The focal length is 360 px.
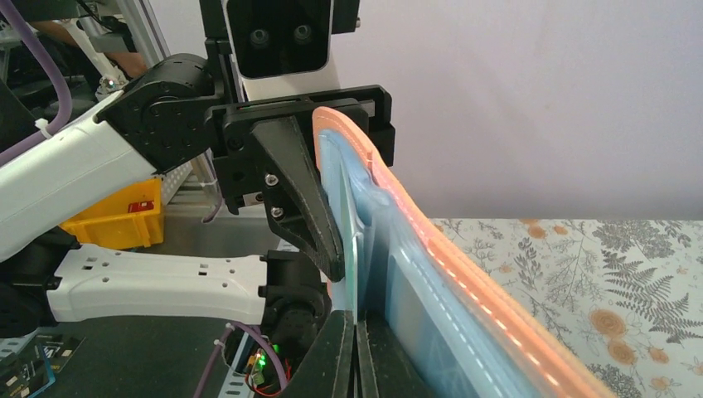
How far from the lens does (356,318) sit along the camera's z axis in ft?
0.28

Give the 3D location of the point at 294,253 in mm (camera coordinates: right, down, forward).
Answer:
(-69, 60, 421)

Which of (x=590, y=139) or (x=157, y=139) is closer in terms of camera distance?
(x=157, y=139)

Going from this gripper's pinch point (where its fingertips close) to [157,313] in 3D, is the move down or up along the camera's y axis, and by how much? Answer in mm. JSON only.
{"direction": "down", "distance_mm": 79}

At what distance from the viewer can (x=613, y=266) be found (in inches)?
20.75

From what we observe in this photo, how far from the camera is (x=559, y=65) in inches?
19.60

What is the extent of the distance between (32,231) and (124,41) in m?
0.56

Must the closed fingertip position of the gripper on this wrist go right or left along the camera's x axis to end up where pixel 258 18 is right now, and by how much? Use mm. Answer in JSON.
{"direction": "left", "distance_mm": 42}

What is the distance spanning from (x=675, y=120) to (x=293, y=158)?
63.1 cm

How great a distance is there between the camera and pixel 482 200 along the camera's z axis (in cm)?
65.9

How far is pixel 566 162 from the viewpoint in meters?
0.59

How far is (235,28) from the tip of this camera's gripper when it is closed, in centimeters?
13.1

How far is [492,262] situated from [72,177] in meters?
0.53

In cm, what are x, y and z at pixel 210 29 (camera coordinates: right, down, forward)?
(-9.0, -10.8, 22.1)

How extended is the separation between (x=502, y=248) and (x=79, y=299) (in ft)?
1.83

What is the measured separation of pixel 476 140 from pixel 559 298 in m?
0.27

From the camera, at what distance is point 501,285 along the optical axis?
52.5cm

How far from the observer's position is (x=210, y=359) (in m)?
0.47

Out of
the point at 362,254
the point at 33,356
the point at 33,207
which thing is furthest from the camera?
the point at 33,356

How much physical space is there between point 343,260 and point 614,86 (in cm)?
56.2

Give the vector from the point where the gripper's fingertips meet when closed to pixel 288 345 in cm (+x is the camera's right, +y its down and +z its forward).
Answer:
(-7.6, 13.2, 31.5)

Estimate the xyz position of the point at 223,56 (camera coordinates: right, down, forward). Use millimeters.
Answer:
(-84, -94, 229)

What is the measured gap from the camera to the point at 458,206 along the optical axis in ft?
2.22

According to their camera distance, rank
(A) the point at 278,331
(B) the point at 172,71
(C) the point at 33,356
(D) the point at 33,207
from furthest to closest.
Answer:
1. (C) the point at 33,356
2. (A) the point at 278,331
3. (D) the point at 33,207
4. (B) the point at 172,71

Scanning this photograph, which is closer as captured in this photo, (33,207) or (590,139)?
(33,207)

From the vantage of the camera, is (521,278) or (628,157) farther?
(628,157)

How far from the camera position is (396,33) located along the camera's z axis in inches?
19.76
